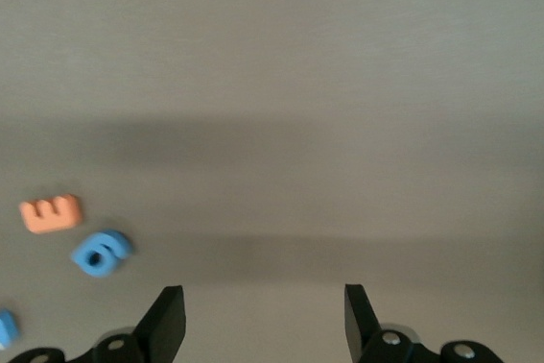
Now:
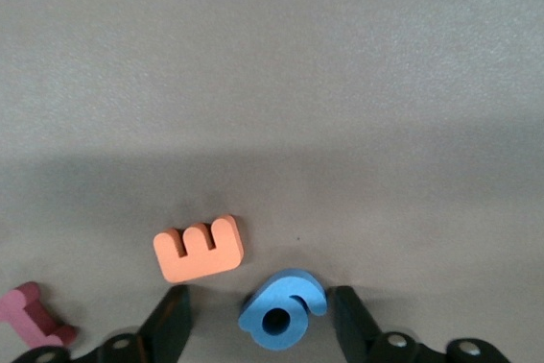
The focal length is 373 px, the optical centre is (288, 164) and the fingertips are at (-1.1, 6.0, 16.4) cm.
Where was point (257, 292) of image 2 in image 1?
[83, 241]
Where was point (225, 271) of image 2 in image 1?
[69, 228]
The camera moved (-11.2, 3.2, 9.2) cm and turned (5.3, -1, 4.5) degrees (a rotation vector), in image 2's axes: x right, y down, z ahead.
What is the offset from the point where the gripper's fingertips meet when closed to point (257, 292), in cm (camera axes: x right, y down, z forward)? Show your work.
In image 1: (83, 241)
Lens distortion: small
Without the rotation = (83, 241) rotated by (-5.3, 1, -4.5) degrees = (94, 293)
Disparity in x = 94 - 257 = -163 px
Pixels from centre = 94 - 288 = -194 px
Depth = (focal length * move right - pixels from centre * move ahead) / disparity = (373 * (-11.2) - (-194) * 9.2) / (-163) = (-4177.6 - (-1784.8)) / (-163) = -2392.8 / (-163) = 14.7 cm
Right of the camera = (x - centre x) * depth / focal length = (257 - 288) * 14.7 / 373 = -1.2 cm
Down from the camera = (y - centre y) * depth / focal length = (292 - 164) * 14.7 / 373 = 5.0 cm
Offset = (right, down, depth) - fingertips = (-1.2, 5.0, 14.7) - (-1.1, 6.0, 16.4) = (-0.1, -1.0, -1.7) cm
If I closed now, would that point be between the fingertips? maybe
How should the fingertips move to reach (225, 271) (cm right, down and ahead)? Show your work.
In image 1: (69, 228)
Lens distortion: small
Without the rotation = (69, 228) rotated by (-5.3, 1, -4.5) degrees = (80, 280)
Disparity in x = 80 - 225 = -145 px
Pixels from centre = 80 - 288 = -208 px
Depth = (focal length * move right - pixels from centre * move ahead) / disparity = (373 * (-11.2) - (-208) * 9.2) / (-145) = (-4177.6 - (-1913.6)) / (-145) = -2264 / (-145) = 15.6 cm
Right of the camera = (x - centre x) * depth / focal length = (225 - 288) * 15.6 / 373 = -2.6 cm
Down from the camera = (y - centre y) * depth / focal length = (271 - 164) * 15.6 / 373 = 4.5 cm
Offset = (right, down, depth) - fingertips = (-2.6, 4.5, 15.6) - (-1.1, 6.0, 16.4) = (-1.5, -1.5, -0.8) cm
If I closed now, would that point be between the fingertips? maybe
